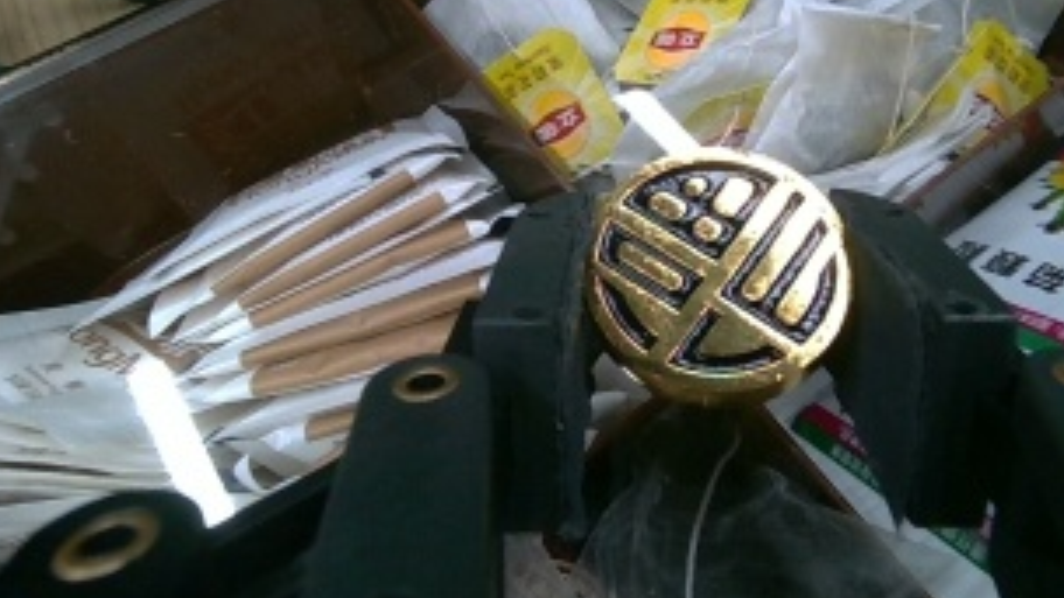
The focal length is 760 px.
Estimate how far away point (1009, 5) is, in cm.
17.1
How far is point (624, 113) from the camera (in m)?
0.147
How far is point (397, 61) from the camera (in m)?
0.192
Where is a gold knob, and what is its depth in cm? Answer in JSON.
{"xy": [715, 278], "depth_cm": 8.0}
